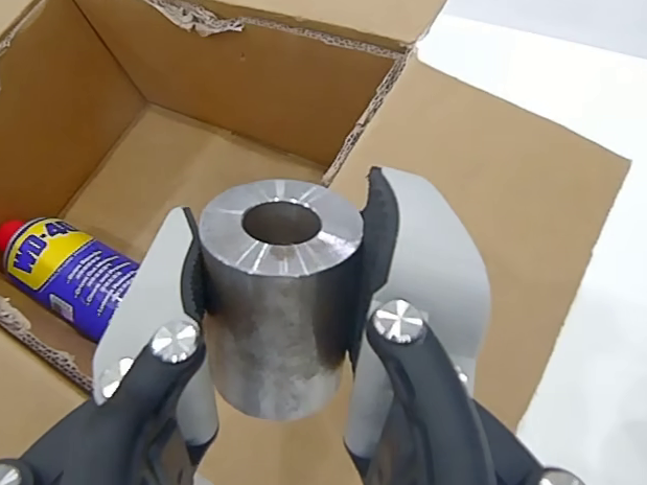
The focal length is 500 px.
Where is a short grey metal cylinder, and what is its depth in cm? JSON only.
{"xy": [294, 262], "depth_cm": 10.3}
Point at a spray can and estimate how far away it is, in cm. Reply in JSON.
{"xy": [61, 267], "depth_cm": 37.1}
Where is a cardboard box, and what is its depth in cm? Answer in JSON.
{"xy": [210, 48], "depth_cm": 36.8}
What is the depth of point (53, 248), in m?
0.382
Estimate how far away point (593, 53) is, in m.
0.422
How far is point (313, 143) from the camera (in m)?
0.410
